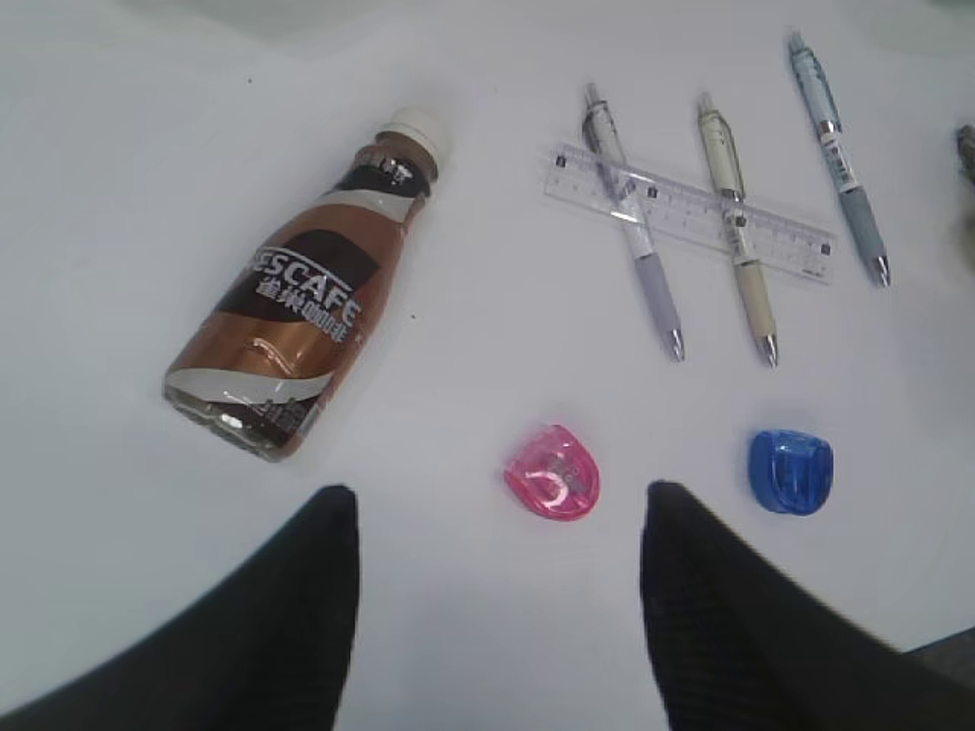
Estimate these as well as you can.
**Question:** If the coffee bottle were picked up and set down at the pink sharpener, which way would it have moved across the image: left or right?
A) left
B) right
**Answer:** B

**Question:** Is the pink sharpener small enough across to fit between gripper fingers set to 10 centimeters?
A) No
B) Yes
**Answer:** B

**Question:** Picture-wise, does getting the pink sharpener to the coffee bottle require moving it down or up?
A) down
B) up
**Answer:** B

